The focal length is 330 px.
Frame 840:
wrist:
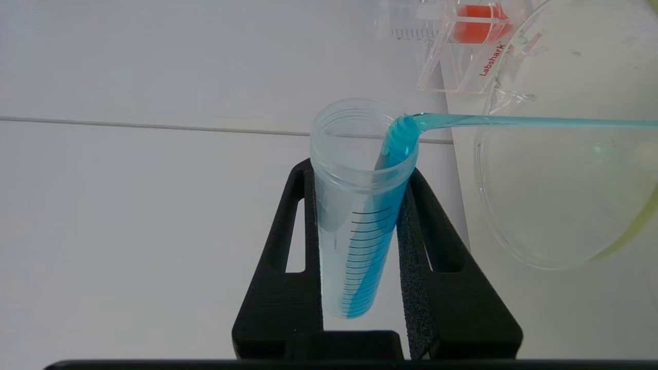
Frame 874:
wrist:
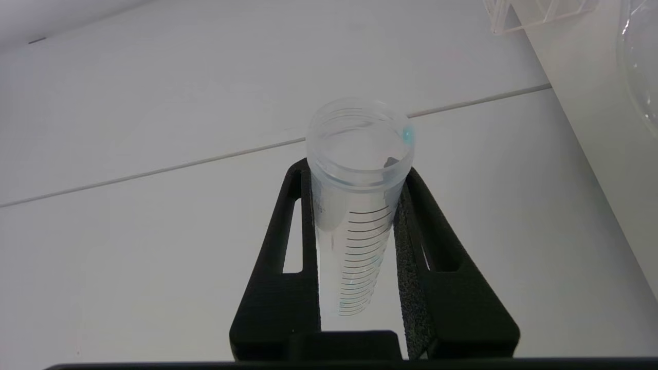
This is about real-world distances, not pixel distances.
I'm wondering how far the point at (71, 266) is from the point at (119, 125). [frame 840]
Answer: Roughly 183 millimetres.
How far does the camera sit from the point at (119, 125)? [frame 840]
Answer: Roughly 436 millimetres.
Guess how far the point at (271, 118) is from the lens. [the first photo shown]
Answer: The point at (271, 118) sits about 439 millimetres away.
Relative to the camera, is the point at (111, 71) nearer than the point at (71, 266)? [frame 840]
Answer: no
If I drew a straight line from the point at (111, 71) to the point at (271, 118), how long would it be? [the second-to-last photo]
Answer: 244 millimetres or so.
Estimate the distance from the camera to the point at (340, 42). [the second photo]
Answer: 468 millimetres, roughly.
